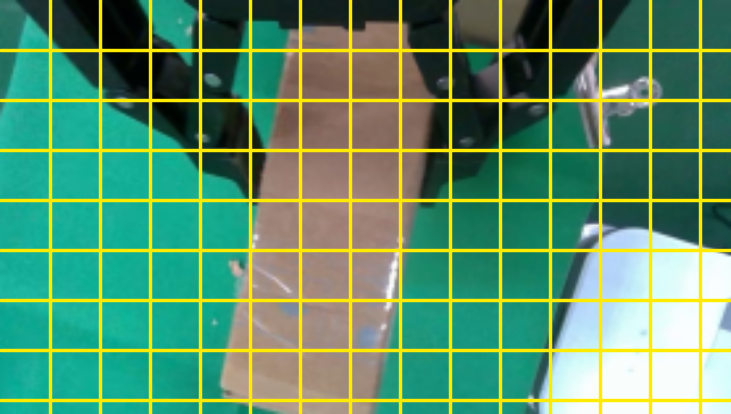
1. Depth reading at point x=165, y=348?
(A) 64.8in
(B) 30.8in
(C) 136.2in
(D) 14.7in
(D)
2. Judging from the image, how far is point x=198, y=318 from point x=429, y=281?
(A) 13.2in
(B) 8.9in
(B)
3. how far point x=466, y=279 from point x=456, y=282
0.4in.
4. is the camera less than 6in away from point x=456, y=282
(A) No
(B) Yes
(A)
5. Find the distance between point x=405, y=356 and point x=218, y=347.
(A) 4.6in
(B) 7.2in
(B)
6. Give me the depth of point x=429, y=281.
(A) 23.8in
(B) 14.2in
(B)
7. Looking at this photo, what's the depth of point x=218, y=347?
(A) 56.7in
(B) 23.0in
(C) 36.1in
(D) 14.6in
(D)
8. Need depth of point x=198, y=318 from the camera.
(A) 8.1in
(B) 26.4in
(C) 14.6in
(C)
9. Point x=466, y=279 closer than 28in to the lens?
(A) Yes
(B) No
(A)
